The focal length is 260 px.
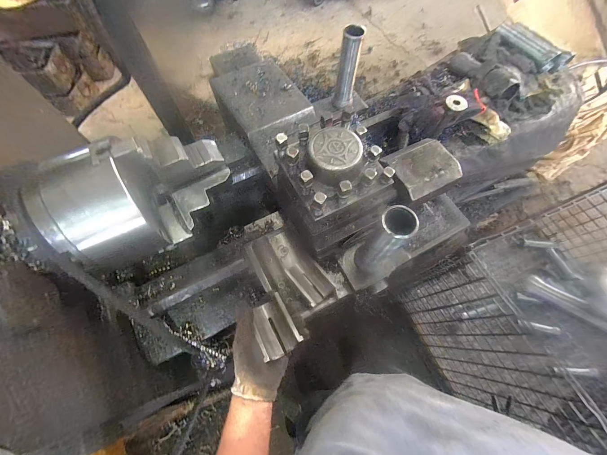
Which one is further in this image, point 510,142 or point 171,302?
point 510,142

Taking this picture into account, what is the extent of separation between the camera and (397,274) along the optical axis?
1.29m

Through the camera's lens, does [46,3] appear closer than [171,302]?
No

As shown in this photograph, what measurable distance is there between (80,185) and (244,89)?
45.3cm

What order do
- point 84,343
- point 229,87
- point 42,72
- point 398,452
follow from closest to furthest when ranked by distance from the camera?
1. point 398,452
2. point 84,343
3. point 229,87
4. point 42,72

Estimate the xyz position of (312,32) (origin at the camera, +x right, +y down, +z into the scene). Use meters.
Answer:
(0.074, -1.574, 2.075)

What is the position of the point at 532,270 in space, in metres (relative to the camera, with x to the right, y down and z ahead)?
(1.139, 0.216, 1.278)

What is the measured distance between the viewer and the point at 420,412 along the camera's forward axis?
28.7cm

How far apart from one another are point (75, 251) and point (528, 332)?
171.2 centimetres

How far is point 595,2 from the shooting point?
788 millimetres

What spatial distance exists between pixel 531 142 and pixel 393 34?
6.635ft

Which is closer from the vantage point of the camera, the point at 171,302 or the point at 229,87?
the point at 171,302

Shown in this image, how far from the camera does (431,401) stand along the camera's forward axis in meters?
0.30

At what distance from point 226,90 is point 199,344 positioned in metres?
0.63

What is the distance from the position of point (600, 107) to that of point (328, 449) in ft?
5.21

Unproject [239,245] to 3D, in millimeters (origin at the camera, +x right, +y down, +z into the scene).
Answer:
(-148, 41, 587)

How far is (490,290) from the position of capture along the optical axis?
1.30m

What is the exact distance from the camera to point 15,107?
0.57m

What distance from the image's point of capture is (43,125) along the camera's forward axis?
638 mm

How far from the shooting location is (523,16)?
0.91 meters

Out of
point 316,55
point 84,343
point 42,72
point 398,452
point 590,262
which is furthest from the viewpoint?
point 316,55

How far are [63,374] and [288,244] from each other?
40.1 centimetres

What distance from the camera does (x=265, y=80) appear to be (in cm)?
67.1
